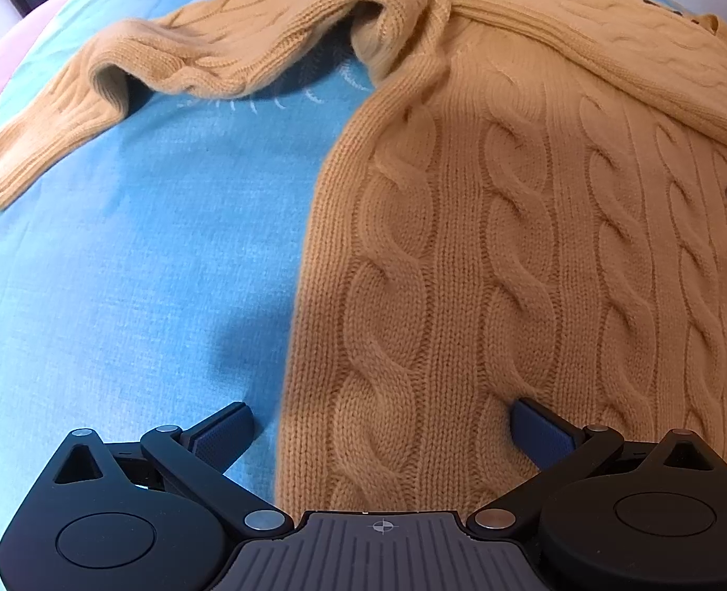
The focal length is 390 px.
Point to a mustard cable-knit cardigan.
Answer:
(496, 248)

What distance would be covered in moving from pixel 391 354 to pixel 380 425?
1.16 inches

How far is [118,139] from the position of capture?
206 millimetres

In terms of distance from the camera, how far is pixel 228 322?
0.567 feet

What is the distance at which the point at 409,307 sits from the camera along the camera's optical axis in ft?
0.54

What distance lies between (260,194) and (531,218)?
13.7 centimetres

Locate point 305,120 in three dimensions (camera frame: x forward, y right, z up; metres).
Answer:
(0.203, -0.033, 0.099)

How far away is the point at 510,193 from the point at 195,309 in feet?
0.54

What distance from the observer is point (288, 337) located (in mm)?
170

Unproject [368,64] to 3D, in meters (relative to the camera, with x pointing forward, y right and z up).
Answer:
(0.190, 0.001, 0.129)

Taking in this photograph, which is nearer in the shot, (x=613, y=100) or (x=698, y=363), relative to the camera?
(x=698, y=363)

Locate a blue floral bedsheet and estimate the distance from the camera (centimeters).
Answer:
[118, 290], 17.9 centimeters

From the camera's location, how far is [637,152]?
0.18 m

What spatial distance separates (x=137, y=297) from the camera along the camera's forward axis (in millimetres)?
178

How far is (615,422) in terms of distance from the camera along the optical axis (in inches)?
5.71

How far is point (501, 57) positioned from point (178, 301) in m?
0.24

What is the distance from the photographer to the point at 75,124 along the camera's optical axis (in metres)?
0.21
